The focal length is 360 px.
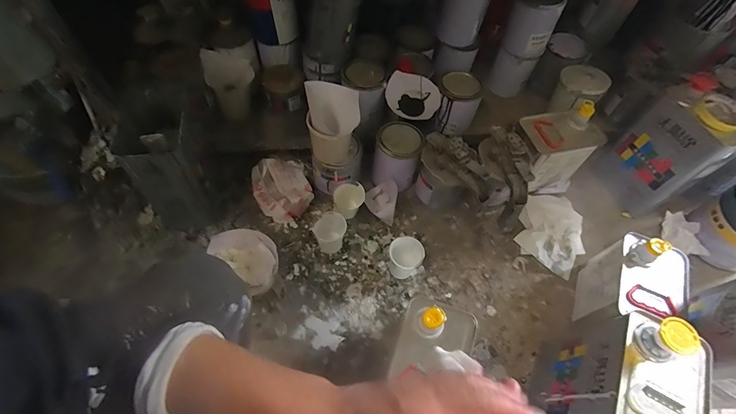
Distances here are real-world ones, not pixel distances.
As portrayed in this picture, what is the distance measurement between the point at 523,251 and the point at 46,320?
31.61 inches

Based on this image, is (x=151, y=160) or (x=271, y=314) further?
(x=271, y=314)

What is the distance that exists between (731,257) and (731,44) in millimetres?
607

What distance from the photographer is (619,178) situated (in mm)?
861

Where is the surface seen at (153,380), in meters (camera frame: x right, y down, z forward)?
(-0.161, 0.130, 0.272)

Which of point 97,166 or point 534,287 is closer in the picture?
point 97,166

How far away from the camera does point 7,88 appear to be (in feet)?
1.556

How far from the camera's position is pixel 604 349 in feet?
1.707

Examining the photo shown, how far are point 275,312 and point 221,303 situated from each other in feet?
1.101

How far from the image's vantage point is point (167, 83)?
0.707 metres

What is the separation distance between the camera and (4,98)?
49.0cm

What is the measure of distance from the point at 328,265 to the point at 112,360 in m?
0.503

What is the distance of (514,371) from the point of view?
2.251ft

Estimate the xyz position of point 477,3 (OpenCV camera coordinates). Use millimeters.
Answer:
(246, -457, 813)

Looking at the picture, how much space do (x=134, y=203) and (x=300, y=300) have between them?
0.410 metres

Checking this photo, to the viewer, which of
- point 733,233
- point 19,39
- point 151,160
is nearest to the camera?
point 19,39

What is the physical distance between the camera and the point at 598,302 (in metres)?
0.668

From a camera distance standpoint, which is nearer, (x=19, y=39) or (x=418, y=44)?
(x=19, y=39)

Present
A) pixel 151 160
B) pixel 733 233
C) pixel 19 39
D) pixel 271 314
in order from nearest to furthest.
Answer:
1. pixel 19 39
2. pixel 151 160
3. pixel 271 314
4. pixel 733 233

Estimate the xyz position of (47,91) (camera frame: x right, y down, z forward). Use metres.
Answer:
(-0.448, -0.162, 0.506)

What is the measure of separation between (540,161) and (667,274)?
305 millimetres

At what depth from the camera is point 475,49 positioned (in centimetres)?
92.6

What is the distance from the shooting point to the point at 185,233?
77.2 centimetres
